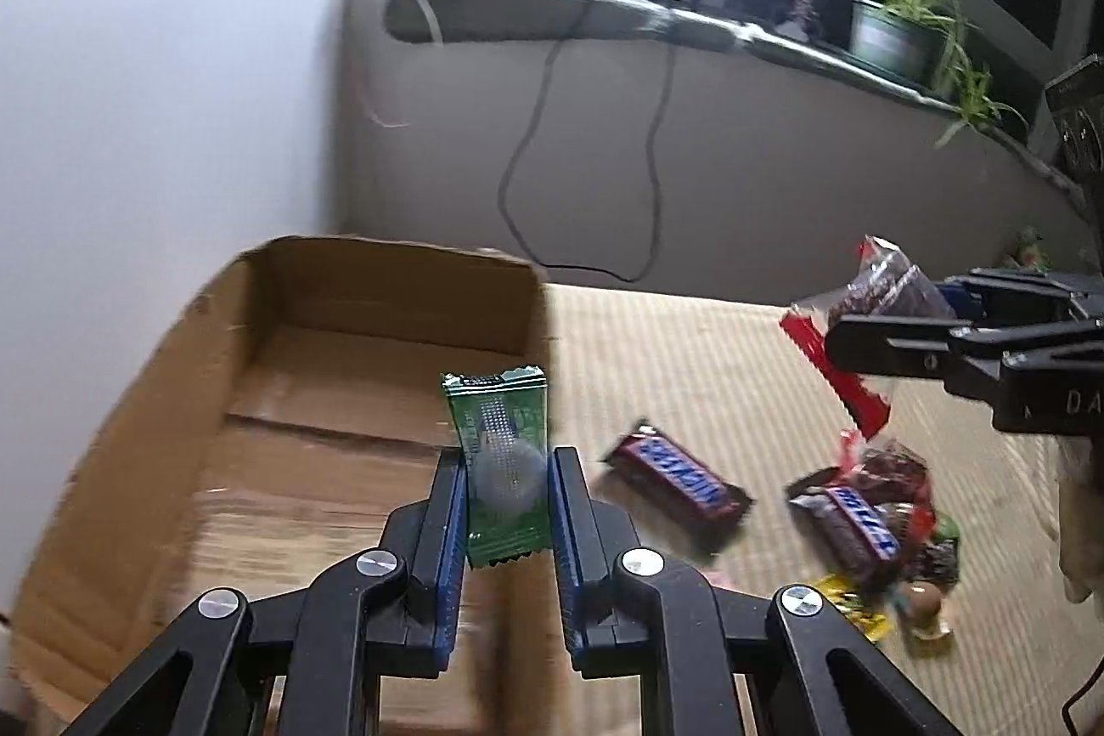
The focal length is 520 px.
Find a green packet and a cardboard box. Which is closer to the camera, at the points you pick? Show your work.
Green packet: at (500, 470), depth ≈ 11.6 cm
Cardboard box: at (316, 410), depth ≈ 24.9 cm
Compare the depths: 11.6 < 24.9
Closer to the camera: green packet
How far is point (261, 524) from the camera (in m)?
0.155
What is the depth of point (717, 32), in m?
0.507
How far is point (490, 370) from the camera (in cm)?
28.9
